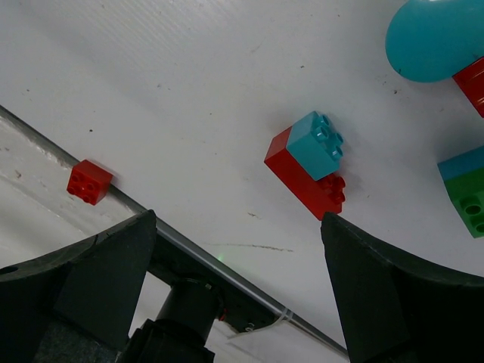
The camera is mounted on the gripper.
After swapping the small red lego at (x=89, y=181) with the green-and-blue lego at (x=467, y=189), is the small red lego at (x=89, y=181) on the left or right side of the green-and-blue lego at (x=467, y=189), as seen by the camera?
right

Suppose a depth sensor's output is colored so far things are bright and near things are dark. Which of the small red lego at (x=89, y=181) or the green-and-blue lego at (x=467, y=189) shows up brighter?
the small red lego

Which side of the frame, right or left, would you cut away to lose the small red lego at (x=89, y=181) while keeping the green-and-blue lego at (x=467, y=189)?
left

